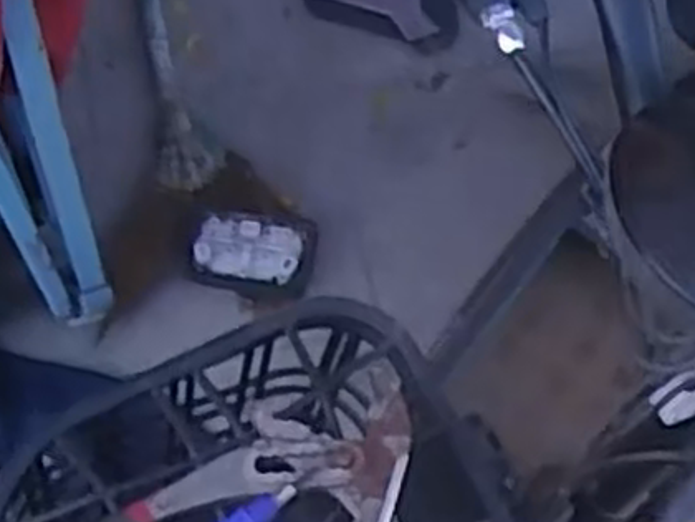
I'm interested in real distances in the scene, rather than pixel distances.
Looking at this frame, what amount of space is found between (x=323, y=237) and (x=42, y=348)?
1.258 feet

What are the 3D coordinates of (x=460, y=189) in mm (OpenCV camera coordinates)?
(149, -96, 1589)

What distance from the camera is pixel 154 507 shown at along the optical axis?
1.963ft

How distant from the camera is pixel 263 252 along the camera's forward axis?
148.9cm

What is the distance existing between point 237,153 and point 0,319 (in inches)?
14.90

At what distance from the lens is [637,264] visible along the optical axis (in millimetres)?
424

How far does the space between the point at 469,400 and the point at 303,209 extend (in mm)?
421

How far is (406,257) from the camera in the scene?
154.4 cm

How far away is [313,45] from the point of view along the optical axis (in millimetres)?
1682

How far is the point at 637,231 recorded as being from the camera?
424 mm

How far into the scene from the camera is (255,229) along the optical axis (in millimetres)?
1506

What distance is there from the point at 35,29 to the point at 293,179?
0.65m

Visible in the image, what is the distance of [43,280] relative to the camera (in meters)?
1.35

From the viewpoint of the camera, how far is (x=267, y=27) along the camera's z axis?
169.6cm

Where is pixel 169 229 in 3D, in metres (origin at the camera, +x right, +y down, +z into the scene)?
(-0.231, -0.041, 1.521)

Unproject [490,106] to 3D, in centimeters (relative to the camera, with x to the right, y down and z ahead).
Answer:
(19.6, -21.3, 164.4)
